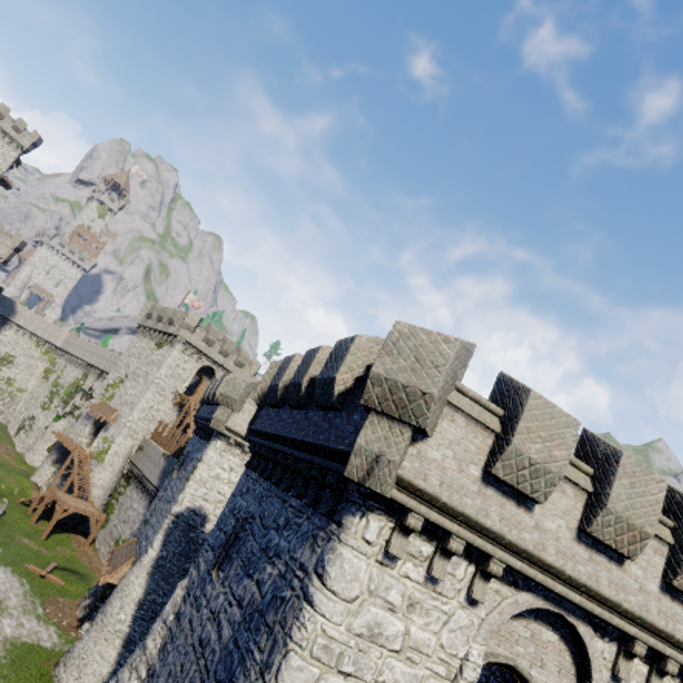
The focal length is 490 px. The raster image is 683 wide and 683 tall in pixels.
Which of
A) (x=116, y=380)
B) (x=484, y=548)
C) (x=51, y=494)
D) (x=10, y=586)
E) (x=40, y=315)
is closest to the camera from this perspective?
(x=484, y=548)

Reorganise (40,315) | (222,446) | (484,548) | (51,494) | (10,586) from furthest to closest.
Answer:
(40,315)
(51,494)
(10,586)
(222,446)
(484,548)

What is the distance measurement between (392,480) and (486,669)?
9846 millimetres

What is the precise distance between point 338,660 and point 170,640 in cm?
822

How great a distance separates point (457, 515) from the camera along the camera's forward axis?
9479 millimetres

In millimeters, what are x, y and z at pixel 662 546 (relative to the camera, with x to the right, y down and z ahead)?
(6940, 4459, 11260)

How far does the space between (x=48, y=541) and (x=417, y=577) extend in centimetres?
4098

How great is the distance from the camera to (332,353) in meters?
12.6

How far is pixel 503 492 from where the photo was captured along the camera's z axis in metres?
9.89

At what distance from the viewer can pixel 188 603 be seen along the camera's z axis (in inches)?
587

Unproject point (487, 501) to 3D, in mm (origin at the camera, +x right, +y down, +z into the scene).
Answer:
(2785, 3079, 9726)

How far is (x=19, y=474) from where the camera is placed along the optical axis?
164 feet

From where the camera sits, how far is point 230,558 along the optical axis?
45.5 ft

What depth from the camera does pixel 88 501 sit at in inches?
1744

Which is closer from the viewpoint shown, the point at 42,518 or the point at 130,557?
the point at 130,557

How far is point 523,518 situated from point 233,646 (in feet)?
21.8

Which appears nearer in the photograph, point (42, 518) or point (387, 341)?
point (387, 341)

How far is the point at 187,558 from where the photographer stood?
26.3 metres

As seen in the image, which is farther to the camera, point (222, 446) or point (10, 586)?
point (10, 586)

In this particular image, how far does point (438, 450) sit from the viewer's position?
945 cm

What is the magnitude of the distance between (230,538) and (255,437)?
3.97 m

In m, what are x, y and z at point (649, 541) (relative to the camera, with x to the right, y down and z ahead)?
(6.61, 4.32, 11.14)

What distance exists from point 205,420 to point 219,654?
21.1 metres
